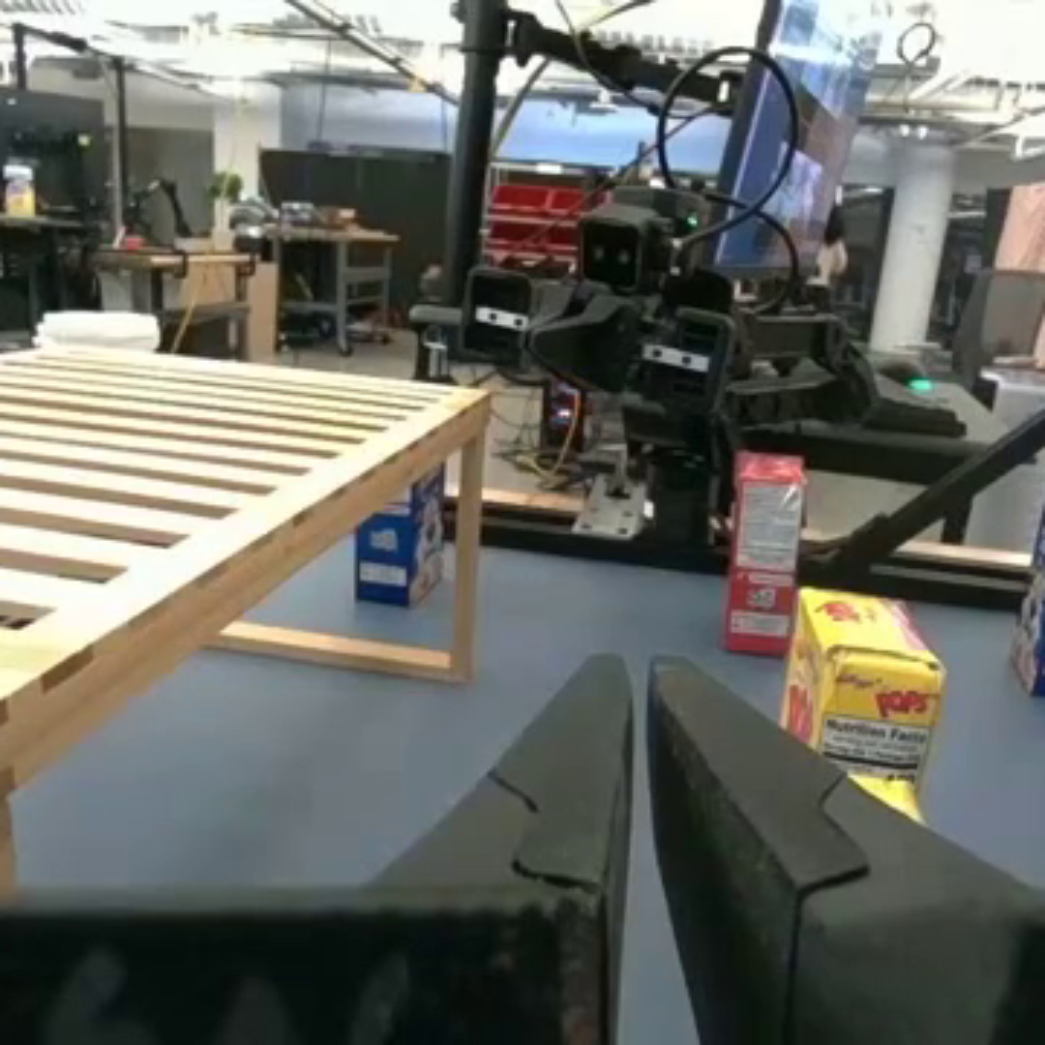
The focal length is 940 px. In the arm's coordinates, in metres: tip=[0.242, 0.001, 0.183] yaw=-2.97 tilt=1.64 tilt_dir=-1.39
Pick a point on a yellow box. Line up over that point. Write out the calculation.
Yellow box: pixel (866, 677)
Going straight down, the gripper lands at: (610, 914)
Offset right in the image ≈ 0.104 m
Offset up in the image ≈ 0.193 m
Image right, in the arm's axes = (cos(yaw), sin(yaw)) = (cos(-2.97), sin(-2.97)) = (-0.985, -0.171)
Image up, in the arm's axes = (-sin(yaw), cos(yaw)) = (0.171, -0.985)
Move = offset right * image right + offset up * image up = 0.104 * (-0.985, -0.171) + 0.193 * (0.171, -0.985) = (-0.069, -0.208) m
New position = tip + move = (0.242, 0.001) + (-0.069, -0.208) = (0.173, -0.207) m
Length of the move = sqrt((-0.069)^2 + (-0.208)^2) = 0.219 m
Lined up before the move (within 0.02 m)? 0.219 >= 0.02, so no
